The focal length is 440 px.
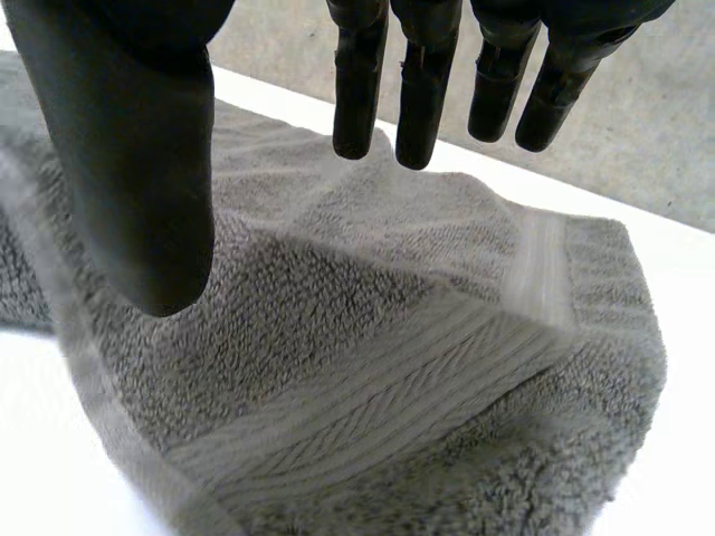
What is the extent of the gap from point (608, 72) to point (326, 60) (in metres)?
0.439

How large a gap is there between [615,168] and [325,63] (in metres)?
0.493

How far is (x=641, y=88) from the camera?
55.7 cm

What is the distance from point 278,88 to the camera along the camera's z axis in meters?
0.810

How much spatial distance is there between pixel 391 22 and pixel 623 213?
44.5 cm

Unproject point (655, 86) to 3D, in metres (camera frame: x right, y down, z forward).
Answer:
(0.380, -0.224, 0.549)

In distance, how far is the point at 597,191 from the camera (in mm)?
613

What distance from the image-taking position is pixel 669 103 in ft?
1.793

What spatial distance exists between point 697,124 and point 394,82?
0.419 meters

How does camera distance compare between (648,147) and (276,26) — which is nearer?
(648,147)

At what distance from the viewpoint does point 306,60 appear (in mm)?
786

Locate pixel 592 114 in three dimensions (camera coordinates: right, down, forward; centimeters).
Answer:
(32.4, -20.3, 59.1)

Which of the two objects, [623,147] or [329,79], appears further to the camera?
[329,79]

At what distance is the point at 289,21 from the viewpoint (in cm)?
78.1

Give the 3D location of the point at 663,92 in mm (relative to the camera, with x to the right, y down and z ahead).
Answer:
(388, -216, 547)

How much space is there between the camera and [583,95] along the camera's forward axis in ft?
1.935

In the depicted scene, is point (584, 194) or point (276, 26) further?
point (276, 26)

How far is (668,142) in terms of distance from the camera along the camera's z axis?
559mm

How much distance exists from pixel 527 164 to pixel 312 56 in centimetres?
41.9

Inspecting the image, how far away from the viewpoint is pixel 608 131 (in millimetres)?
588

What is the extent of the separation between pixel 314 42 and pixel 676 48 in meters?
0.534
